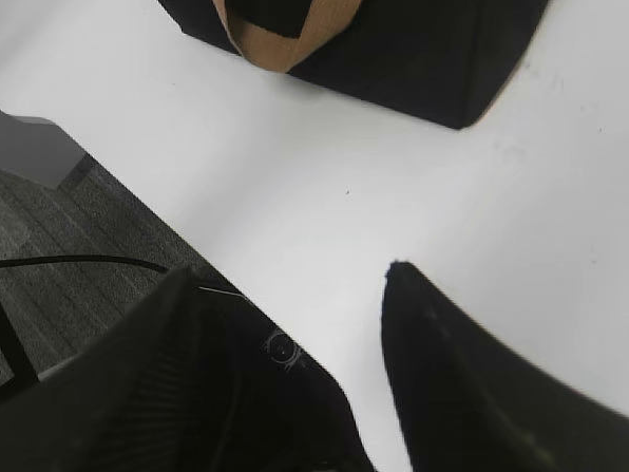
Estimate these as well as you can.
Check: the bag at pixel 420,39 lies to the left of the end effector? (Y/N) N
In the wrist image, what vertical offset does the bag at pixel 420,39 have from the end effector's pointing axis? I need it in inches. Up 1.4 inches
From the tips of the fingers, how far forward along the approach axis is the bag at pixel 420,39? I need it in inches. 7.3 inches
